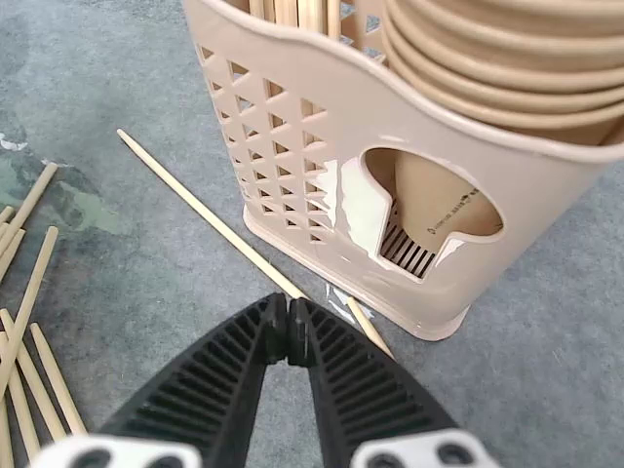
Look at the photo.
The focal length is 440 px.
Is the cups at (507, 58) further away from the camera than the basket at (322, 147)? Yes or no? No.
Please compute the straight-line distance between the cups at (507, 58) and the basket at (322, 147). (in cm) About 7.2 centimetres.
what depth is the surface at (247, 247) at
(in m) About 0.264 metres.
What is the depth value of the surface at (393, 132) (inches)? About 4.9 inches.
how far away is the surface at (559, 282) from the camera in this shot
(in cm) About 25.6 centimetres.
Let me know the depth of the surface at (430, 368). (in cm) About 23.3 centimetres.
